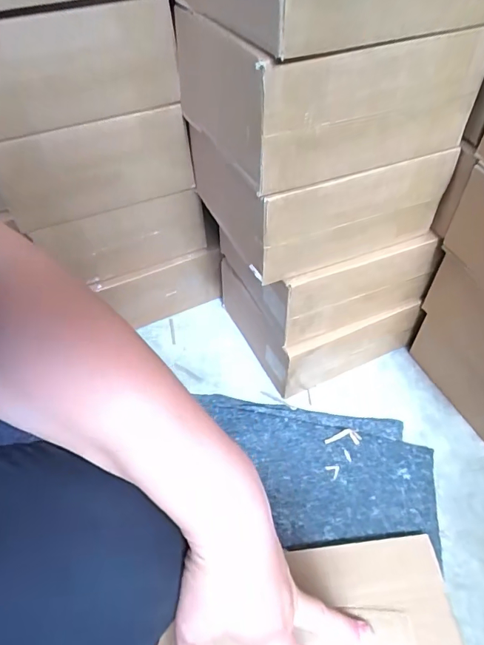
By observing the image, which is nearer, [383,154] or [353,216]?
[383,154]

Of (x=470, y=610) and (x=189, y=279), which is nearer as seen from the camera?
(x=470, y=610)

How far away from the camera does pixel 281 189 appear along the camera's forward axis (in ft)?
1.51

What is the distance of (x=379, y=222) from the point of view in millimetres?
554

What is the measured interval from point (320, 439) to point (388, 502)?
0.12 metres

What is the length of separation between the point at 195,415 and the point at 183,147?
1.519ft

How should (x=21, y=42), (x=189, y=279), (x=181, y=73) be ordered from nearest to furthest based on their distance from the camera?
(x=21, y=42), (x=181, y=73), (x=189, y=279)

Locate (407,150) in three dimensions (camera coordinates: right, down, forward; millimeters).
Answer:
(179, -187, 492)

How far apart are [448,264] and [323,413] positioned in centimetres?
29.3

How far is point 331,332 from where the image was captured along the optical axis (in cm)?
67.1

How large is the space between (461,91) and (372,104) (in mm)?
110

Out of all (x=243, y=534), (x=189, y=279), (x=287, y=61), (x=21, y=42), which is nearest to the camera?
(x=243, y=534)

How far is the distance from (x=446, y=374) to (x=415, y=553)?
286mm

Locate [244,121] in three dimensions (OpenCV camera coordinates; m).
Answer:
(0.003, -0.220, 0.496)

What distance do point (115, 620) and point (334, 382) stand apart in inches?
21.81

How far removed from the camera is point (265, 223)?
0.48 metres

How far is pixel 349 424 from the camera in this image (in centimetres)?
71.2

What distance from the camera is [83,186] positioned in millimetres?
617

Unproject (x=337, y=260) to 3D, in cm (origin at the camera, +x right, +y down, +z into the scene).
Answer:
(12.1, -7.8, 57.5)

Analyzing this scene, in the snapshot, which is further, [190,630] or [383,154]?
[383,154]

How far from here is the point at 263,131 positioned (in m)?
0.40

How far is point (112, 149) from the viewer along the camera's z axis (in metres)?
0.59

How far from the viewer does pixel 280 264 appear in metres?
0.54
